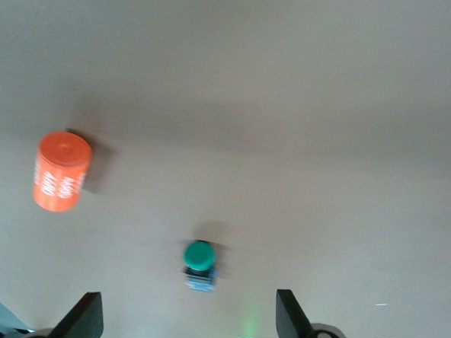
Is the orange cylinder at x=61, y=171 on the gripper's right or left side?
left
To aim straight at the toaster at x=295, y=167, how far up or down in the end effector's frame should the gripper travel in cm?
I can't spot any toaster.
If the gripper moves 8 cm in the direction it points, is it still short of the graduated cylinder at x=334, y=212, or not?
There isn't a graduated cylinder in this view.
